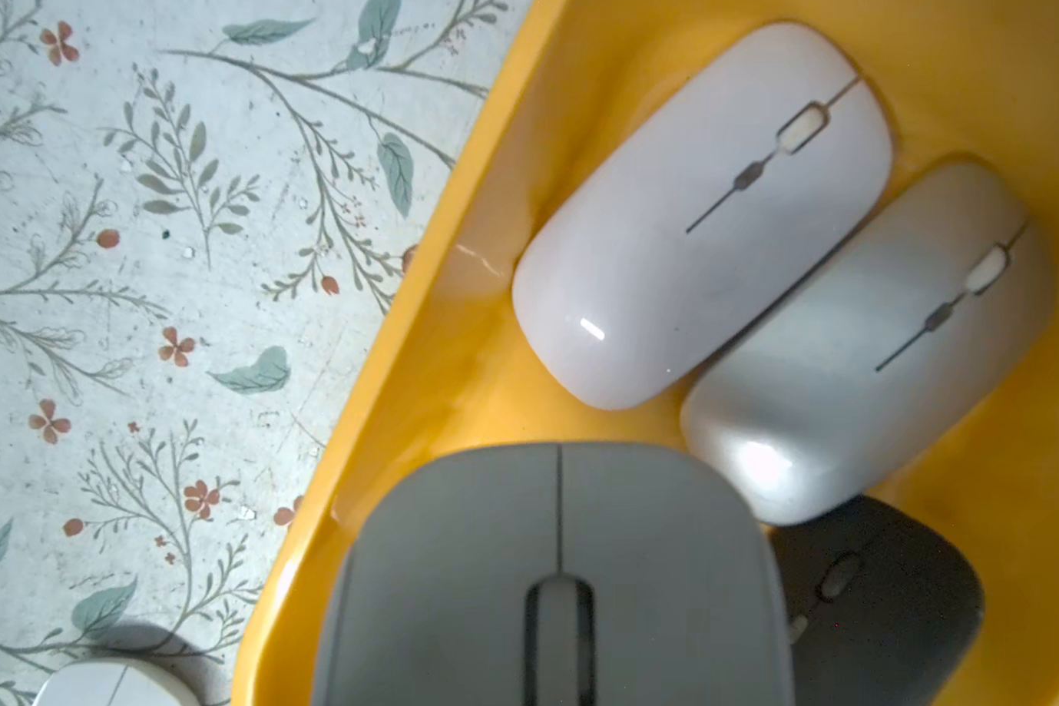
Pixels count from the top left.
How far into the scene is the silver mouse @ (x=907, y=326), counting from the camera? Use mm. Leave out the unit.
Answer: 134
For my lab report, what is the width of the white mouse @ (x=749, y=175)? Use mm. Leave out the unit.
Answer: 54
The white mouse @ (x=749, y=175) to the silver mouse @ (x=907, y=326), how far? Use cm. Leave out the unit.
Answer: 5.5
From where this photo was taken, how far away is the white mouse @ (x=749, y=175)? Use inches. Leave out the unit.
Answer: 5.1
